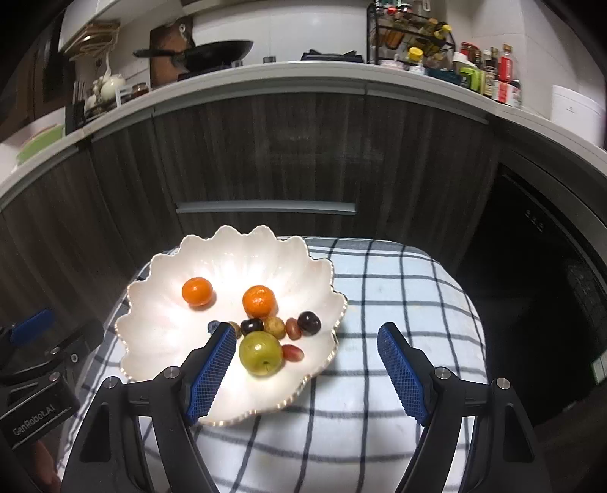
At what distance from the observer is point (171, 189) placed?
0.635 meters

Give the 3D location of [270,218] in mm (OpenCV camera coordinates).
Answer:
(-108, -129, 687)

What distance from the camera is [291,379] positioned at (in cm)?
22.2

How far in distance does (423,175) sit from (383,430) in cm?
59.6

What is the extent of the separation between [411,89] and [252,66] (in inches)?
14.60

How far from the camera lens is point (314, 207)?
2.135 feet

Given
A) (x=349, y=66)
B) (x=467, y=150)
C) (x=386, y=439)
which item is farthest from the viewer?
(x=467, y=150)

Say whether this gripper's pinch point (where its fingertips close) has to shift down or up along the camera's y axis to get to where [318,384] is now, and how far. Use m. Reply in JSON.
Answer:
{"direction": "down", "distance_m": 0.103}

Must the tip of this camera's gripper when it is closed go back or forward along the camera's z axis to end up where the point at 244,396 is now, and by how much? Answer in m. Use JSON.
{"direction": "forward", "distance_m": 0.087}

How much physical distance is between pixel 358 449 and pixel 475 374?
17.7 cm

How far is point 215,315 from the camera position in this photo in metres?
0.302

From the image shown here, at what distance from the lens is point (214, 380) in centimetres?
8.0

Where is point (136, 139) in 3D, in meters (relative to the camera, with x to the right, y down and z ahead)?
(-0.532, -0.380, 0.511)

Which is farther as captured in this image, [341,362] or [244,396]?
[341,362]

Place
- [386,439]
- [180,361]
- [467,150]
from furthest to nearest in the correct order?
1. [467,150]
2. [180,361]
3. [386,439]

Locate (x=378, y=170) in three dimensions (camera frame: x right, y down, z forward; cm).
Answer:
(18.7, -23.8, 56.1)

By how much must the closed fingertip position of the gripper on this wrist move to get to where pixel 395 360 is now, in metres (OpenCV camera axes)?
(0.037, 0.006, -0.039)

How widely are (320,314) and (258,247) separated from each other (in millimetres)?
144

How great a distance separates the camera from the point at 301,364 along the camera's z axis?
0.240m

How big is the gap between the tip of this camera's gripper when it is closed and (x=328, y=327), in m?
0.127

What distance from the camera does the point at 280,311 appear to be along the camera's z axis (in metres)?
0.312

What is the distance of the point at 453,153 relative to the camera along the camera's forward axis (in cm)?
48.7

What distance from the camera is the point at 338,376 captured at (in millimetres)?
247

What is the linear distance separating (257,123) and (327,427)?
615mm

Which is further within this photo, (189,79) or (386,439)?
(189,79)

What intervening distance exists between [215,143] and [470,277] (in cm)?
86.1

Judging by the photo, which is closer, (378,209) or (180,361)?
(180,361)
